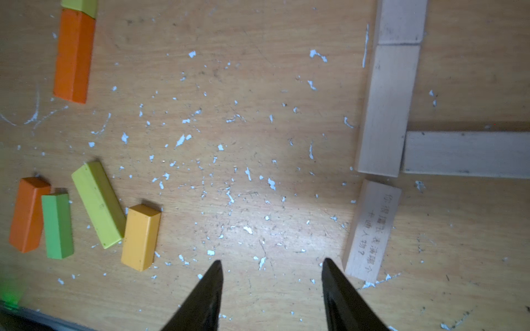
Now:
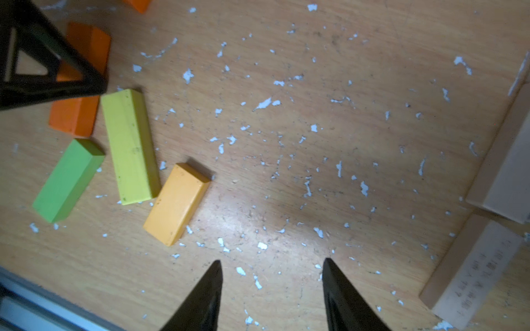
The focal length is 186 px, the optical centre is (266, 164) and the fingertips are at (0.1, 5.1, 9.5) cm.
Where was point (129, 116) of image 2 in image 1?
[91, 183]
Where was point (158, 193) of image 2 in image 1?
[124, 233]
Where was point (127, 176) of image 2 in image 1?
[101, 227]
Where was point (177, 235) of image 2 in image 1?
[147, 261]
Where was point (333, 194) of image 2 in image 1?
[250, 196]
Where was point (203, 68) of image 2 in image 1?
[133, 128]
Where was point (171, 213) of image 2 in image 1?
[136, 246]
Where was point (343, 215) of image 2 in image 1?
[262, 210]
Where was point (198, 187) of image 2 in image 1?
[148, 221]
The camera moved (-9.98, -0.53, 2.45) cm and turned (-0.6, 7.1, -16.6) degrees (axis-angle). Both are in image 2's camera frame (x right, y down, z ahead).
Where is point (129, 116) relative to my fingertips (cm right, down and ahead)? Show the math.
Same point in image 1: (91, 183)
Lens distortion: small
Without the rotation = (91, 183) rotated by (0.6, -7.1, 16.6) degrees = (44, 122)
Disparity in x = 44 - 129 = -85 px
Pixels from centre = 44 - 266 = -222 px
Depth = (focal length × move right - pixels from centre × move ahead) / disparity = (186 × (-9.98) - (-222) × 2.45) / (-85) = (-1856.28 - (-543.9)) / (-85) = -1312.38 / (-85) = 15.4 cm
Right of the camera ≈ -11.4 cm
Down from the camera ≈ -3.7 cm
Offset = (right, down, depth) - fingertips = (-11.4, -3.7, 15.4) - (0.1, 5.1, 9.5) = (-11.5, -8.8, 5.9) cm
Is that point where the fingertips would close? no
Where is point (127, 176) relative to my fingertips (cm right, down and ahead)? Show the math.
Same point in image 1: (101, 227)
Lens distortion: small
Without the rotation = (101, 227) rotated by (0.6, -7.1, 16.6) degrees = (42, 173)
Disparity in x = 42 - 127 = -85 px
Pixels from centre = 42 - 266 = -224 px
Depth = (focal length × move right - pixels from centre × move ahead) / disparity = (186 × (-9.98) - (-224) × 2.45) / (-85) = (-1856.28 - (-548.8)) / (-85) = -1307.48 / (-85) = 15.4 cm
Right of the camera = (x - centre x) × depth / focal length = (127 - 266) × 15.4 / 186 = -11.5 cm
Down from the camera = (y - centre y) × depth / focal length = (176 - 164) × 15.4 / 186 = 1.0 cm
Offset = (right, down, depth) - fingertips = (-11.5, 1.0, 15.4) - (0.1, 5.1, 9.5) = (-11.6, -4.1, 5.9) cm
Is that point where the fingertips would close? no
